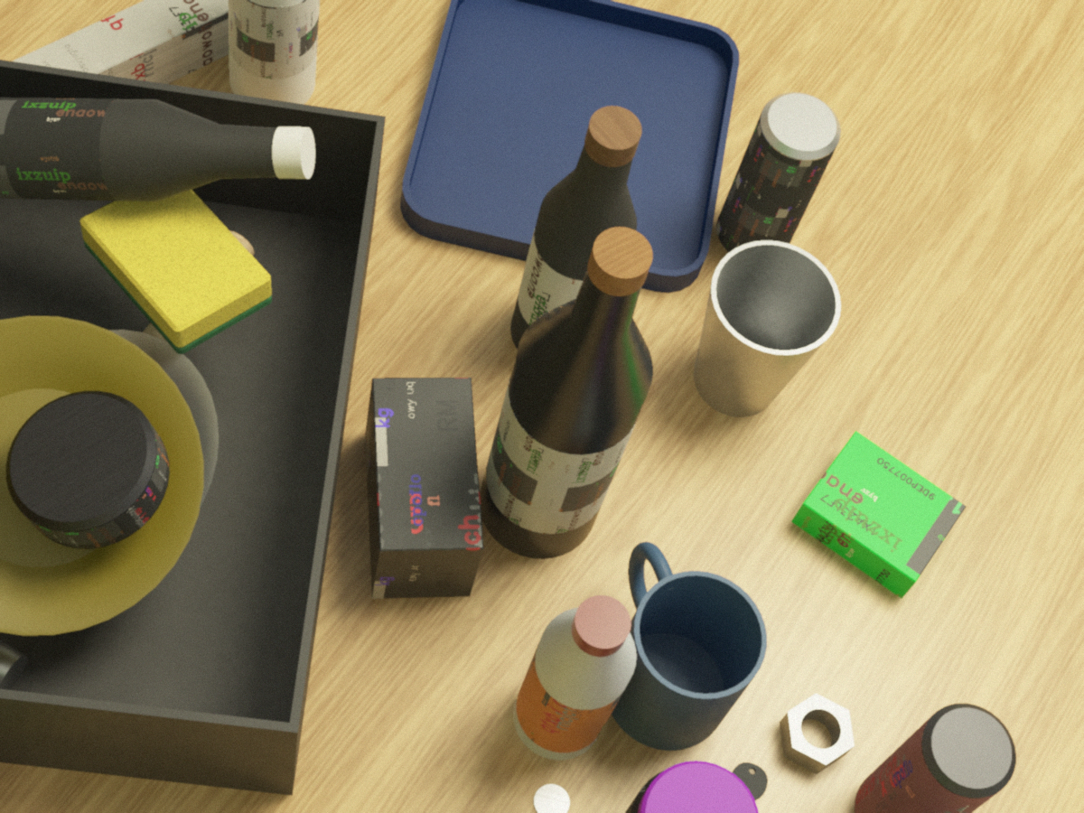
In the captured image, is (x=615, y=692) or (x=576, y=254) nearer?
(x=615, y=692)

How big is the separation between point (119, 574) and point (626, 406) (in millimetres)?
305

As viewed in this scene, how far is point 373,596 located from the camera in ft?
3.684

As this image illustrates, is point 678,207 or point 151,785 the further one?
point 678,207

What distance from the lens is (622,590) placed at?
1.153 m

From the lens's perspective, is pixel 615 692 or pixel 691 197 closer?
pixel 615 692

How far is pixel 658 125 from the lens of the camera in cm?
132.1

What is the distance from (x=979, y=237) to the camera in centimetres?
132.0

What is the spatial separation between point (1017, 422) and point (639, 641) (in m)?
0.368

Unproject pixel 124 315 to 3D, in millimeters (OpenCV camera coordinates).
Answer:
(-270, -59, 1189)

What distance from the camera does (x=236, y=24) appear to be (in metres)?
1.214

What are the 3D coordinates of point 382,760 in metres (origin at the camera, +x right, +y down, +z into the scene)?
(-0.094, 0.208, 1.081)

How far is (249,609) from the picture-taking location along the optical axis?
1.109 m

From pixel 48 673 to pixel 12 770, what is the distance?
0.195 ft

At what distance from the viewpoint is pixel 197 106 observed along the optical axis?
1145 millimetres

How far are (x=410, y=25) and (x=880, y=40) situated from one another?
0.356 m

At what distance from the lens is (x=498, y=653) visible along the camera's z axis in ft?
3.681
